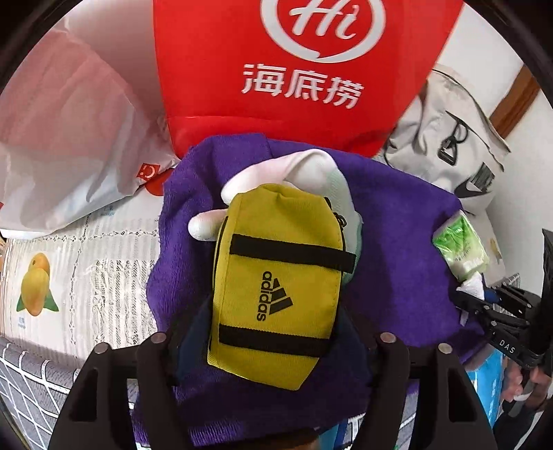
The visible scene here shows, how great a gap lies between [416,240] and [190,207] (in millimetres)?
229

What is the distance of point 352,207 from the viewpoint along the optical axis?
16.0 cm

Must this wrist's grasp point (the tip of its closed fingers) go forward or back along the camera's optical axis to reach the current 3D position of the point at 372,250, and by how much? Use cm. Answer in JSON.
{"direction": "forward", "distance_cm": 5.2}

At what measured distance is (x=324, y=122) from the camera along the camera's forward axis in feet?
0.539

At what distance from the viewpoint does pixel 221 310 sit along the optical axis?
0.336 feet

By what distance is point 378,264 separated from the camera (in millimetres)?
177

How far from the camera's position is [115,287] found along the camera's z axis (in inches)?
5.11

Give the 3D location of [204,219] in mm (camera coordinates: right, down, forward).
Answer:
(-39, -12, 115)

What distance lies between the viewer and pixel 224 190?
14.2cm

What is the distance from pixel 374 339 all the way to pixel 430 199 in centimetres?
22.5

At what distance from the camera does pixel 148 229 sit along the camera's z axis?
15.4cm

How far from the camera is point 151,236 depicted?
0.501 feet

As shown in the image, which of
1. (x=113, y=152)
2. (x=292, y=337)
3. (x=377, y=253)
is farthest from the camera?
(x=377, y=253)

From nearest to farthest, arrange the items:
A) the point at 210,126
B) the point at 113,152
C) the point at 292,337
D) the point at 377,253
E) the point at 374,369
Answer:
the point at 374,369 < the point at 292,337 < the point at 113,152 < the point at 210,126 < the point at 377,253

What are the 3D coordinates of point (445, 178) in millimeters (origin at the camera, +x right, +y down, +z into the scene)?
(228, -82, 203)

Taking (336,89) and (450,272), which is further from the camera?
(450,272)

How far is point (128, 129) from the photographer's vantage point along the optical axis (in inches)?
5.00

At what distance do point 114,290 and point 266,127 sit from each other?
0.609ft

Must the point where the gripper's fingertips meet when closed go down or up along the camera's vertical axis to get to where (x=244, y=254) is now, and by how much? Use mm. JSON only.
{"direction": "up", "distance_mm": 27}

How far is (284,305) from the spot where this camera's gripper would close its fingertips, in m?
0.028

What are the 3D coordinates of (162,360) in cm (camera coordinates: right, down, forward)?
(-4.2, 4.5, 6.3)

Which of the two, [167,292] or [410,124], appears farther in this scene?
[410,124]

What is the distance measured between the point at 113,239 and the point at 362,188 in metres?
0.241

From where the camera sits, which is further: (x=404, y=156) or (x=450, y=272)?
(x=404, y=156)

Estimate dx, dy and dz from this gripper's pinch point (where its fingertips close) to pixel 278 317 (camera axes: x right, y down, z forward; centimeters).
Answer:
(0.3, 0.4, -2.8)

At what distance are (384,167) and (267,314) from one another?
0.187m
